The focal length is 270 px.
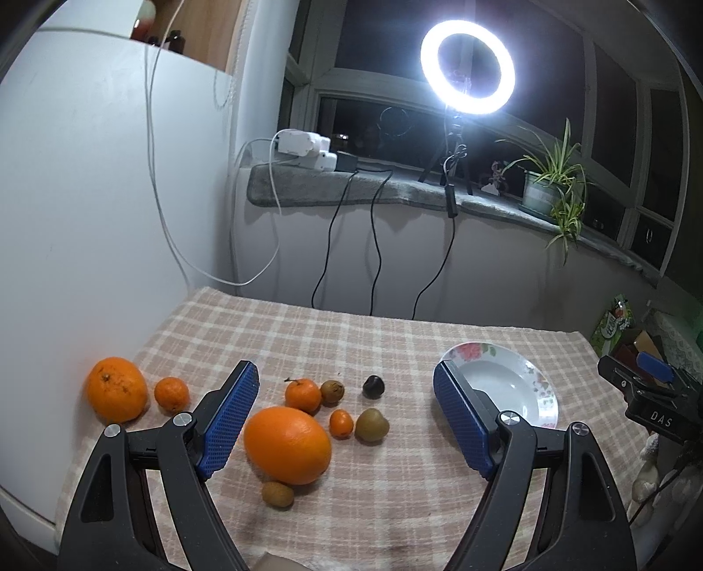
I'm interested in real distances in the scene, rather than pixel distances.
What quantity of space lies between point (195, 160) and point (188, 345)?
288mm

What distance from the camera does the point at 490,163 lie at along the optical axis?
1088mm

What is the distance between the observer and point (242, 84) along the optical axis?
1.301 ft

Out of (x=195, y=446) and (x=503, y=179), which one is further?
(x=503, y=179)

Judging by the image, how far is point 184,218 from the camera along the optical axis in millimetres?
364

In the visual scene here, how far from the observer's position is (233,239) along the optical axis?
56.2cm

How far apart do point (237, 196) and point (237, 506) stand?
539 mm

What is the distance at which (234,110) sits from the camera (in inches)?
16.40

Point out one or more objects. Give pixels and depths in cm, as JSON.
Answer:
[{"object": "tabletop", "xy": [396, 343], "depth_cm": 38.0}, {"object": "large orange", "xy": [287, 445], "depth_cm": 17.0}]

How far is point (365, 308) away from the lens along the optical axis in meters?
0.64

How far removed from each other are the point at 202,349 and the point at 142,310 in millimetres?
102

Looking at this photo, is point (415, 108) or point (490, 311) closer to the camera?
point (490, 311)

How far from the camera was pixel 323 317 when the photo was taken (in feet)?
1.34

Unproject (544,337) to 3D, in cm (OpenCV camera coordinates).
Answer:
(39.9, 9.1, 43.0)

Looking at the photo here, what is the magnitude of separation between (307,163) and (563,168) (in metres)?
0.67

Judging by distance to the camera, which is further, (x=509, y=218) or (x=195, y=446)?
(x=509, y=218)

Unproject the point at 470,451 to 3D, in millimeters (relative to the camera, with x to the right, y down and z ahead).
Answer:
(41, 52, 71)

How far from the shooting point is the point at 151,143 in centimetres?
23.4
